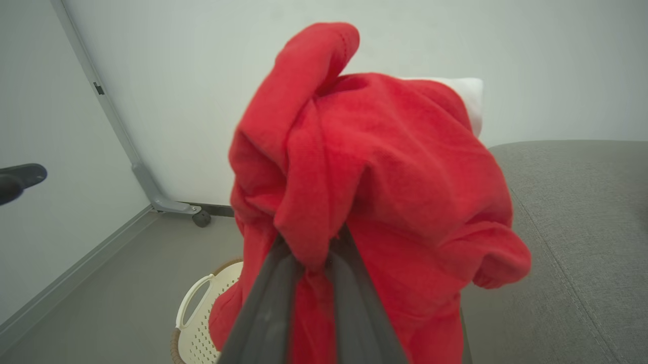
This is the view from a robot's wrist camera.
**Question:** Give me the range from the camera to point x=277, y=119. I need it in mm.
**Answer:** about 73 millimetres

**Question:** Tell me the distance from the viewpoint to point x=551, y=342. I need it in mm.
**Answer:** about 224 millimetres

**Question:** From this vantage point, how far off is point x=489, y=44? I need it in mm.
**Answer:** about 455 millimetres

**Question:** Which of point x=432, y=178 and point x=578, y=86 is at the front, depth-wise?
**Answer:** point x=432, y=178

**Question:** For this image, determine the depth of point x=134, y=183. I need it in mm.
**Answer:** about 876 millimetres

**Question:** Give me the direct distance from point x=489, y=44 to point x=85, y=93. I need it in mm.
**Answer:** about 1048 millimetres

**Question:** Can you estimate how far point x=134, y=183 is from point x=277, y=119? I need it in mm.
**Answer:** about 1043 millimetres

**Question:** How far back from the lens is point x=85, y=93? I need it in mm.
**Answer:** about 700 millimetres

